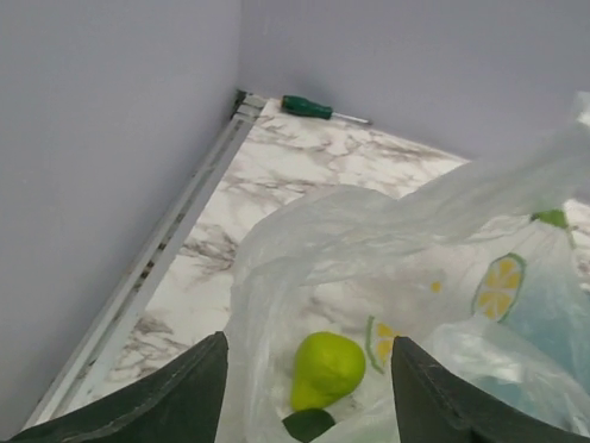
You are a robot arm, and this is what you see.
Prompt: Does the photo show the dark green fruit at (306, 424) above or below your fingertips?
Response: Below.

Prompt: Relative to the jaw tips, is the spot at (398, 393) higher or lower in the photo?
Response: Lower.

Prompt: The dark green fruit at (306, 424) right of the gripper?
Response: Nope.

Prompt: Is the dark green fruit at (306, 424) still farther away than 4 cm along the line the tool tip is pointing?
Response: Yep.

